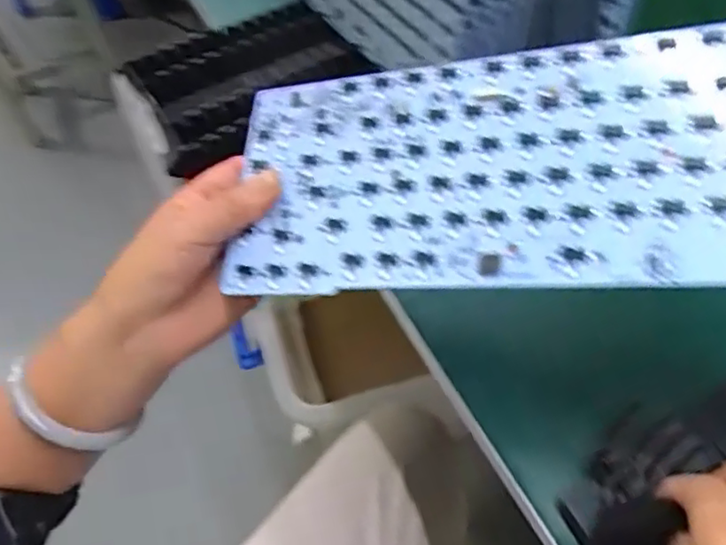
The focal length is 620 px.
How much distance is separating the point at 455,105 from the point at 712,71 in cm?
11.9

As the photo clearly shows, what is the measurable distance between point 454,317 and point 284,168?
0.162 m

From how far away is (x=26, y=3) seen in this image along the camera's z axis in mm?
2044

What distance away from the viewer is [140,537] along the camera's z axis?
901mm

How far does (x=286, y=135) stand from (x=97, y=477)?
2.394ft

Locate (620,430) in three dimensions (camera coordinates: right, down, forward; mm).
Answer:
(144, 88, 336)

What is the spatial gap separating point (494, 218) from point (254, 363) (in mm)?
672

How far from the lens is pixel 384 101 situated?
0.325 metres

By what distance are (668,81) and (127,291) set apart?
28.1 cm

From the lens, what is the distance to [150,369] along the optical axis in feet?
1.112

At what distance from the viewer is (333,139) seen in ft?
1.093

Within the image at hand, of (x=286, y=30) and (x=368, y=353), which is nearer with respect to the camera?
(x=286, y=30)

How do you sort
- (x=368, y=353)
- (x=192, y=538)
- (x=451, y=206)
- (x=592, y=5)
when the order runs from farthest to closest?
(x=368, y=353), (x=192, y=538), (x=592, y=5), (x=451, y=206)

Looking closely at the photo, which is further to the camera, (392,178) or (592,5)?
(592,5)

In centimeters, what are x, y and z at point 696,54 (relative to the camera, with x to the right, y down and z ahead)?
(15.0, -9.8, 25.9)

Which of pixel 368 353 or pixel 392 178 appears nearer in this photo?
pixel 392 178

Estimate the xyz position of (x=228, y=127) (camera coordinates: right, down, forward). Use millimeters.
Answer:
(-103, -113, 488)

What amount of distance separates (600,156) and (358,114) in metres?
0.132

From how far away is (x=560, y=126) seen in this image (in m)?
0.278

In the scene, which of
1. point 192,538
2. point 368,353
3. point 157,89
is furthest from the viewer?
point 368,353

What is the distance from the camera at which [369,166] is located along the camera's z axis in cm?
31.6

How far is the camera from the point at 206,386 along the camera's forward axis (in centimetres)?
90.0

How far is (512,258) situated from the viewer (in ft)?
0.883
